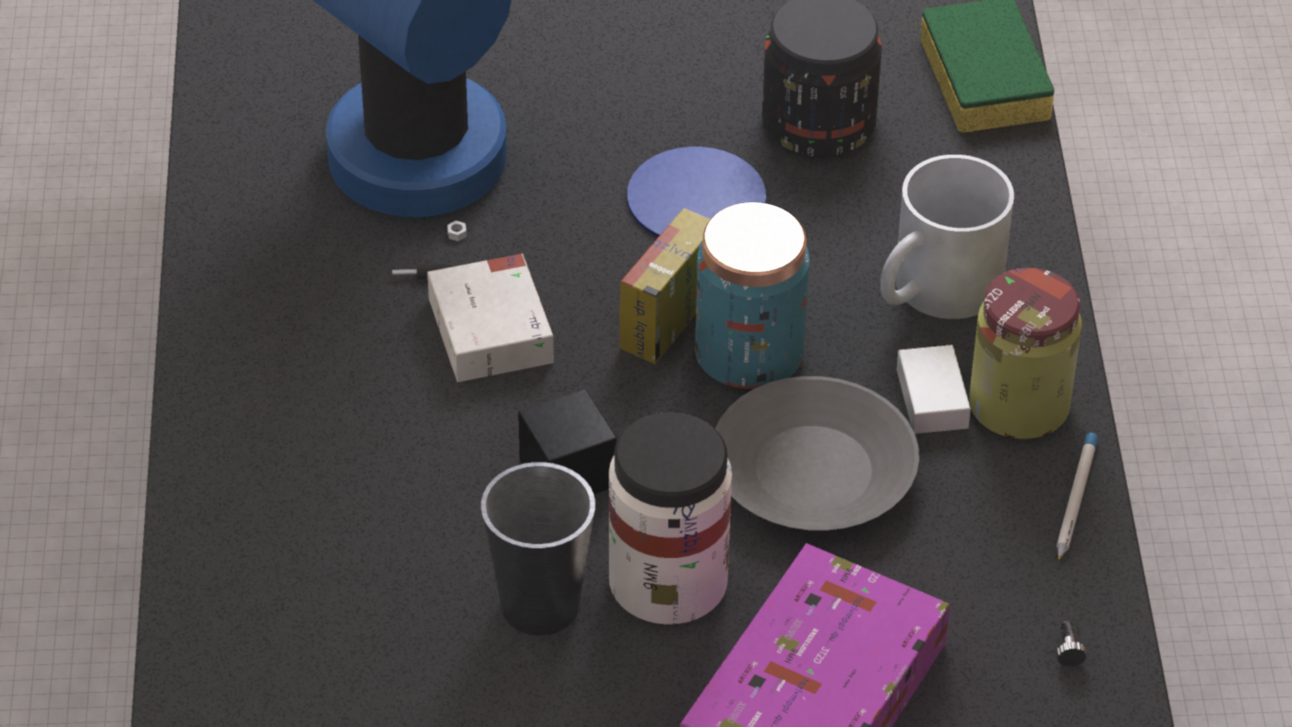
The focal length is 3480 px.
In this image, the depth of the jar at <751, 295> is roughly 2.3 m.
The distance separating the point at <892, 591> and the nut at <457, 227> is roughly 0.5 m.
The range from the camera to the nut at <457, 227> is 2.5 m.
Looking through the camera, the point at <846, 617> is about 2.2 m away.
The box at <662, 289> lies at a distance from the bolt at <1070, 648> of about 0.4 m.
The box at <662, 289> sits 2.4 m from the camera.
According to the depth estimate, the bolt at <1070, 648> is 2.2 m from the camera.
